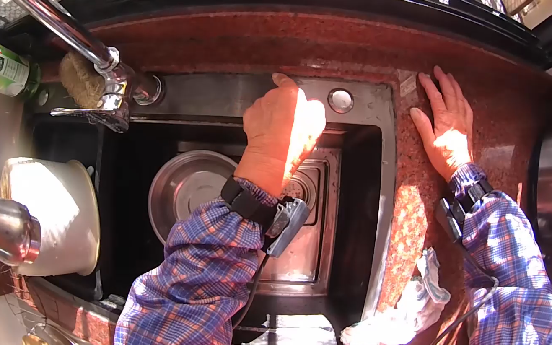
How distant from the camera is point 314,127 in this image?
0.921ft

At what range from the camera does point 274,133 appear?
0.27m

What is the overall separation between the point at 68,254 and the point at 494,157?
752 mm

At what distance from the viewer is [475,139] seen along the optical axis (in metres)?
0.35

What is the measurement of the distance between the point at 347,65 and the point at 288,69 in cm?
8.9

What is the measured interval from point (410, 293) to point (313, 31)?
1.368 ft

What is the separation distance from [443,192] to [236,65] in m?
0.37

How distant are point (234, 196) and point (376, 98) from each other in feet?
0.84

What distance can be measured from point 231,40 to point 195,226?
27.1 centimetres

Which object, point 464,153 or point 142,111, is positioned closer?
point 464,153

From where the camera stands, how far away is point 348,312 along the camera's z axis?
17.07 inches

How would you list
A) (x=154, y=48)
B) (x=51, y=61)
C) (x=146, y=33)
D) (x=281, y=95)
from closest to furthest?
1. (x=281, y=95)
2. (x=146, y=33)
3. (x=154, y=48)
4. (x=51, y=61)

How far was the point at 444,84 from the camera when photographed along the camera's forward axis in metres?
0.33

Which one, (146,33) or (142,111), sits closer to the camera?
(146,33)

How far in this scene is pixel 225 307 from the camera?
0.712 ft

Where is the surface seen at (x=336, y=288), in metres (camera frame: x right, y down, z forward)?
(0.131, 0.249, 0.500)

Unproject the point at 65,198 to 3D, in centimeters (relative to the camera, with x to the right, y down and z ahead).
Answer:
(-33.2, 5.4, 31.1)

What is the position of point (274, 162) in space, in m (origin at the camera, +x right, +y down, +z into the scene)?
(-0.001, -0.011, 0.262)

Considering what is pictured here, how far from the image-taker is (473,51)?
0.952 ft

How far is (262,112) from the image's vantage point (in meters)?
0.28

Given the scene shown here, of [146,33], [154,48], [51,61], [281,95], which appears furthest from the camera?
[51,61]

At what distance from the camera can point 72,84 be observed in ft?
1.00
